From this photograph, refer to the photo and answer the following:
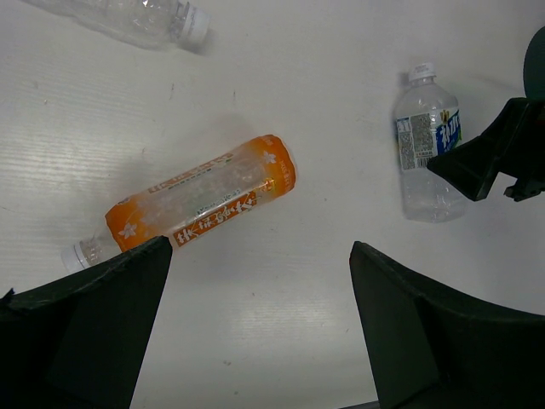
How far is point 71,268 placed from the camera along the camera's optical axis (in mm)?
272

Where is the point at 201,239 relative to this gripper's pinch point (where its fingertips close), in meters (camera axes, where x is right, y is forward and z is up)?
(-0.069, 0.204, -0.017)

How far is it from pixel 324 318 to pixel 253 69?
12.14 inches

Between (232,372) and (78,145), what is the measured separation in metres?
0.289

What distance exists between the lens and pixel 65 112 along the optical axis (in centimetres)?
29.4

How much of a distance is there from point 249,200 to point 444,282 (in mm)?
365

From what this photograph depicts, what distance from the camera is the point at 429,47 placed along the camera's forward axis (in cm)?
45.2

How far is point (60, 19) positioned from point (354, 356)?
496 millimetres

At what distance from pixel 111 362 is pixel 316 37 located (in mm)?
388

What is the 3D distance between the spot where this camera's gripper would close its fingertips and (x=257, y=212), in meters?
0.226

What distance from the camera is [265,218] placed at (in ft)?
1.246

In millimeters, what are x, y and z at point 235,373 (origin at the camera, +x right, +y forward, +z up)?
(-43, 383, -191)

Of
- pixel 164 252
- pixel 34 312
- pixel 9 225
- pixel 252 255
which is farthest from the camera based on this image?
pixel 252 255

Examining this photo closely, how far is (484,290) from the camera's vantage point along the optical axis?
1.789ft

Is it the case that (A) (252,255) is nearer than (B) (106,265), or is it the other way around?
(B) (106,265)

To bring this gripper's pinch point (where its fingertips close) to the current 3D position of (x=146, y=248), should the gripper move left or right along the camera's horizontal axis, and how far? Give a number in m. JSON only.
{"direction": "left", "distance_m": 0.041}

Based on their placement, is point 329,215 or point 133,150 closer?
point 133,150

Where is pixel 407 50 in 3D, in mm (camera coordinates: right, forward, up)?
(178, 437, 207)

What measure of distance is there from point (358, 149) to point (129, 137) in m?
0.266

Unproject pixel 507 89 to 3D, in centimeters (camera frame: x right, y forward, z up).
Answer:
(37.1, 52.3, 18.7)

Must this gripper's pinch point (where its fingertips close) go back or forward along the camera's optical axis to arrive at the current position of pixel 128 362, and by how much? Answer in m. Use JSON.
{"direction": "back", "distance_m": 0.042}

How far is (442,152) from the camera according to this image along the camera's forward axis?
403mm

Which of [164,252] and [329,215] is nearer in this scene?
[164,252]

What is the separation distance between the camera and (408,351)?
3.51 inches

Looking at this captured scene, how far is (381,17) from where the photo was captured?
1.366 feet

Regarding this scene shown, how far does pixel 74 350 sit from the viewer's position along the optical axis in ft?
0.255

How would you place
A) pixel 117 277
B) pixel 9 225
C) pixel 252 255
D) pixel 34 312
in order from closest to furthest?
pixel 34 312 < pixel 117 277 < pixel 9 225 < pixel 252 255
